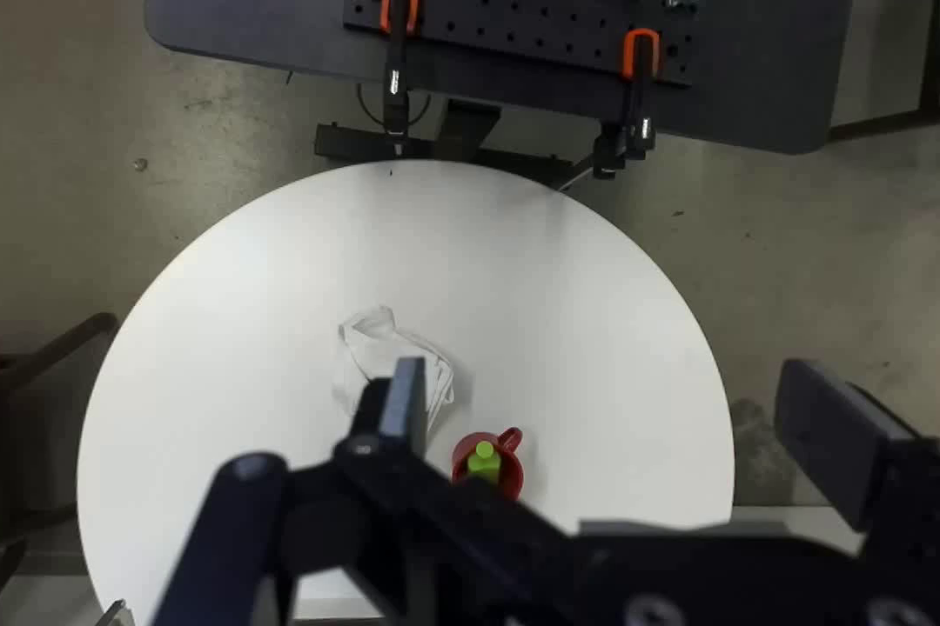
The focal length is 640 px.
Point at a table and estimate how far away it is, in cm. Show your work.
Pixel: (580, 347)
Endpoints: (85, 422), (694, 316)
Span in the image = sqrt((694 - 85)^2 + (422 - 316)^2) = 618 px
Real span: about 83.3 cm
Depth = focal length * real span / span in the image = 640 * 83.3 / 618 = 86.3 cm
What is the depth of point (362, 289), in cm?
84.9
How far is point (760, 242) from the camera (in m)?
1.724
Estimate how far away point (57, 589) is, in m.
1.312
